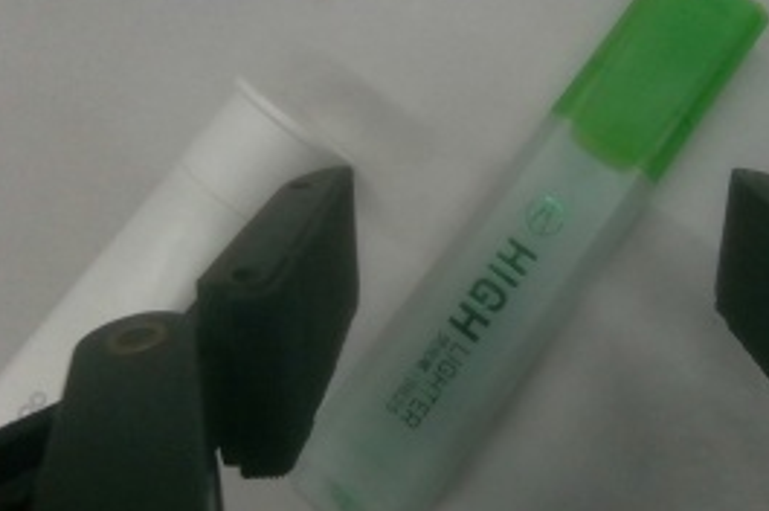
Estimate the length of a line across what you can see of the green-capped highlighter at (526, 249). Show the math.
Actual size ≈ 2.4 cm
Edge pixels: (476, 212), (582, 290)
Size in pixels = √((582 - 476)² + (290 - 212)²) = 132 px
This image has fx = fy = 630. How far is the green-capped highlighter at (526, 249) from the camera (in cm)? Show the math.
Distance from the camera = focal length × actual size / size in pixels = 630 × 2.4 / 132 = 11.5 cm
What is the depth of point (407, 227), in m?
0.128
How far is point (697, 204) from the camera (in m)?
0.125
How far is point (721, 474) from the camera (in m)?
0.116
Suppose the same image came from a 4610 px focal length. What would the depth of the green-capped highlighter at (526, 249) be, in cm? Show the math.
Distance from the camera = focal length × actual size / size in pixels = 4610 × 2.4 / 132 = 83.8 cm
